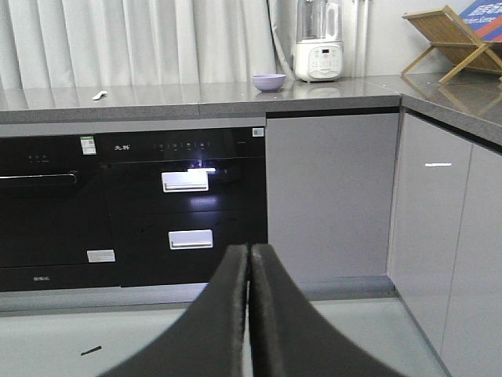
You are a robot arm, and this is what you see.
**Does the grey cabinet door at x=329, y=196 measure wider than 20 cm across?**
Yes

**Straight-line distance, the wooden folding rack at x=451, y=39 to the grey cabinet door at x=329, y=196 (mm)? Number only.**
820

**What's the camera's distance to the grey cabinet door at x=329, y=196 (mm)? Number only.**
1464

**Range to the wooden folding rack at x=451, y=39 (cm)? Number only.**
159.7

